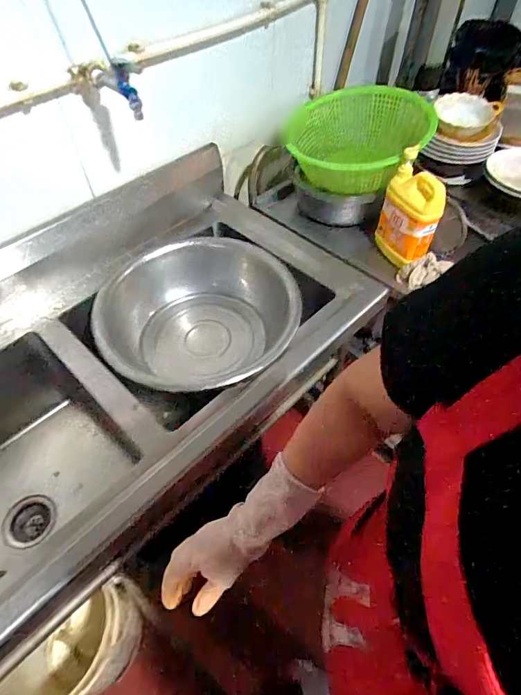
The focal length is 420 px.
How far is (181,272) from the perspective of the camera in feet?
3.679

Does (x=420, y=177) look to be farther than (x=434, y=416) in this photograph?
Yes

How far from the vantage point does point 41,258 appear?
3.048 feet

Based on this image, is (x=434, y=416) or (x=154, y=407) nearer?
(x=434, y=416)

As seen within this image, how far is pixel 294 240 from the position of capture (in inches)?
42.01

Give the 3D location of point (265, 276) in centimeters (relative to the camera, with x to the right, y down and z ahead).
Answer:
(1.2, -18.8, 109.7)

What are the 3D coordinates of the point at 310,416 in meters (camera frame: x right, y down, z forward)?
(0.061, 0.083, 0.501)

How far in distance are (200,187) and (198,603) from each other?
3.289ft

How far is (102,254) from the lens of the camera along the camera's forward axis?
3.316 feet

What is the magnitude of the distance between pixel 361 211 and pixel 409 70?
80.6 centimetres

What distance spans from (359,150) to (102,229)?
77.6cm

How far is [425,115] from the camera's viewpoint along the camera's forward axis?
1.199 m

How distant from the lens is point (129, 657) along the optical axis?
1.134 metres

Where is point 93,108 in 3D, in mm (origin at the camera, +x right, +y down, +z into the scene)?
(-354, -506, 880)

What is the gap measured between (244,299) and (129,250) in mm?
320

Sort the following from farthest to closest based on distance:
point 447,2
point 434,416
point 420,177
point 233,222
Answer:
point 447,2
point 233,222
point 420,177
point 434,416

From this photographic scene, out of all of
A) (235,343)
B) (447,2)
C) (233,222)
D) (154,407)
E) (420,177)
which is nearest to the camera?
(154,407)

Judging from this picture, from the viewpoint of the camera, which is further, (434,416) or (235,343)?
(235,343)

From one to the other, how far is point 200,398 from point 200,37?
2.560 ft

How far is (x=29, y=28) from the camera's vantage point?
0.720 m

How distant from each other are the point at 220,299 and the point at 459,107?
0.820 m

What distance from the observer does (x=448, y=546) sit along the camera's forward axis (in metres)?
0.256

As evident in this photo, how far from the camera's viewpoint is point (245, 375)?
834mm
